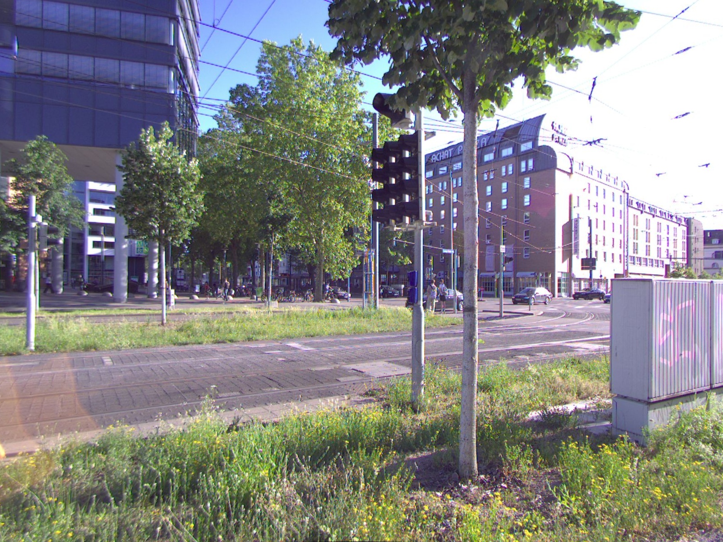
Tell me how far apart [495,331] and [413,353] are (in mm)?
5730

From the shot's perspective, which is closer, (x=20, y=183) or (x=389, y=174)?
(x=389, y=174)

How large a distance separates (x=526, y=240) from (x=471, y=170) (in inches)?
2920

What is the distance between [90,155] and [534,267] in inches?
2430

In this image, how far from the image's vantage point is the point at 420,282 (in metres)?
5.75

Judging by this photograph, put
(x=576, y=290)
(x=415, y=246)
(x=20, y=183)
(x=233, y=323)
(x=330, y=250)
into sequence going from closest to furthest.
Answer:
1. (x=415, y=246)
2. (x=233, y=323)
3. (x=20, y=183)
4. (x=330, y=250)
5. (x=576, y=290)

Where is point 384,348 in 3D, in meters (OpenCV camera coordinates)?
(0.56, 1.79, 10.65)

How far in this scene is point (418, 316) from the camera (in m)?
5.84

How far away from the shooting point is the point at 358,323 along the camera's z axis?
1564 centimetres

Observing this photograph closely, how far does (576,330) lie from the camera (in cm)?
1541

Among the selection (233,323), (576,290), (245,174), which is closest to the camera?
(233,323)

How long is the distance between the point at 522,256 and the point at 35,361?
237ft

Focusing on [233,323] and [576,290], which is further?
[576,290]

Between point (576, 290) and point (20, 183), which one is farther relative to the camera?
point (576, 290)

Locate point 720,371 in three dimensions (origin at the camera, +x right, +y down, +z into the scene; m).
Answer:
(3.91, 1.05, 4.83)

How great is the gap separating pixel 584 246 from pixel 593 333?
8052cm

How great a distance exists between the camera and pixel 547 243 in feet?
228

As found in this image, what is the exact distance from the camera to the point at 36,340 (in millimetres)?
10306

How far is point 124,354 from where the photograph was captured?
9610 mm

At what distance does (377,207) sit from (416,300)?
1.28m

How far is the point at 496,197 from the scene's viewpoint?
77.3 meters

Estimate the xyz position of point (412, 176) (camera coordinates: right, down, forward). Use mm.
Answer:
(639, -1124, 5524)

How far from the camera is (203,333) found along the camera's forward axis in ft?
41.7
